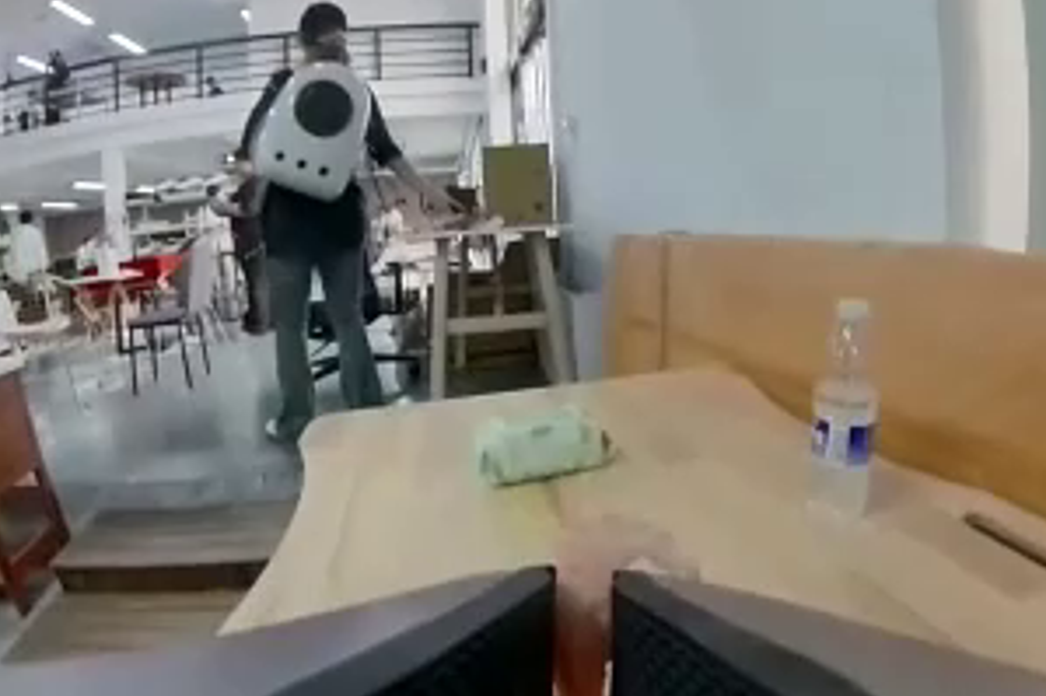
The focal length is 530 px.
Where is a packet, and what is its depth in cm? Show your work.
Pixel: (540, 449)
Edge pixels: (477, 460), (607, 433)
Apparent size = √((607 − 477)² + (460 − 433)²) = 133 px
Real size ≈ 16.8 cm
Distance from the camera = focal length × real size ÷ apparent size = 530 × 16.8 ÷ 133 = 66.9 cm
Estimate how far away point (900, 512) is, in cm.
51.3
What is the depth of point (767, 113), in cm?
97.5
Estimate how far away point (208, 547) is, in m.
1.358
